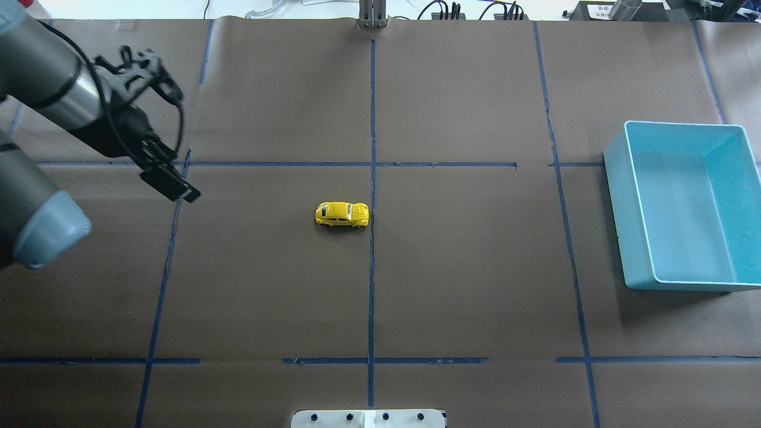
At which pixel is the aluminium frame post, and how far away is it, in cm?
(372, 13), 99.1 cm
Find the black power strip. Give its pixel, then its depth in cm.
(434, 10), 118.3 cm
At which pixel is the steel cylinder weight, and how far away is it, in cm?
(622, 10), 107.6 cm
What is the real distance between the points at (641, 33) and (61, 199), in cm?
122.1
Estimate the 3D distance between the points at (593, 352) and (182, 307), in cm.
77.3
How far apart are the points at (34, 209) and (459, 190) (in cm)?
69.5
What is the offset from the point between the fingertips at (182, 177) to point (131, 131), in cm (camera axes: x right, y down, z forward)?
0.2, -4.4, -13.3
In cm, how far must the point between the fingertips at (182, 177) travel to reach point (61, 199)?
21.1
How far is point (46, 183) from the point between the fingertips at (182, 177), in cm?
21.6
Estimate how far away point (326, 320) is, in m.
0.785
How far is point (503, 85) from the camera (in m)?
0.976
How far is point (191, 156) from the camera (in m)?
0.899
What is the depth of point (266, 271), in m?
0.816
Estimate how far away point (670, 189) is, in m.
0.874
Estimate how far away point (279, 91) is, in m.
0.966
